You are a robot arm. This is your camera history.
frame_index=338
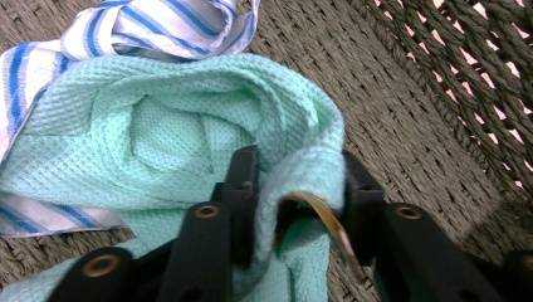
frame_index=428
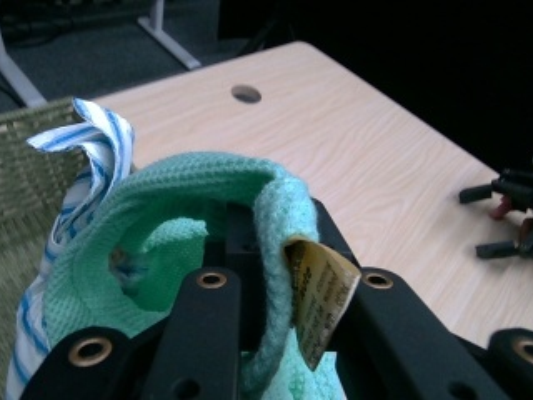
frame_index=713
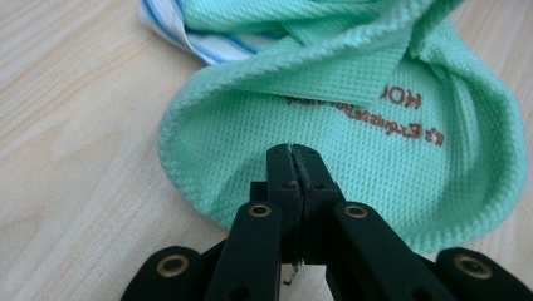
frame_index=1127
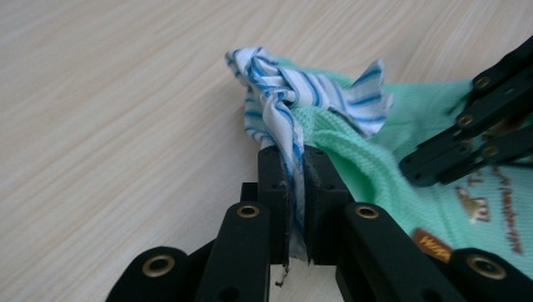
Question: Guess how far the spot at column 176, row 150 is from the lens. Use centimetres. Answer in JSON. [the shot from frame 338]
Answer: {"result_cm": 10.5}

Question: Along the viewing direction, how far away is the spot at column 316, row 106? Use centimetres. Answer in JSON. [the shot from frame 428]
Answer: {"result_cm": 60.1}

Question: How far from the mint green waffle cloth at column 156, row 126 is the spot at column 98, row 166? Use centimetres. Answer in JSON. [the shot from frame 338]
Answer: {"result_cm": 2.4}

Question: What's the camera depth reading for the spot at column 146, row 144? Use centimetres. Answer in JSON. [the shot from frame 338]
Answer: {"result_cm": 10.3}

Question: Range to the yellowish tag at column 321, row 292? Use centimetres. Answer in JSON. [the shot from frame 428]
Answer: {"result_cm": 7.2}

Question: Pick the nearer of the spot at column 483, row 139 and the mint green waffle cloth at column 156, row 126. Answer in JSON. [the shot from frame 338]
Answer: {"result": "mint green waffle cloth at column 156, row 126"}

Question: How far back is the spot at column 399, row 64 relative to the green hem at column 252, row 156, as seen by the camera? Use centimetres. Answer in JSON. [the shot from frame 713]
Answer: {"result_cm": 2.0}

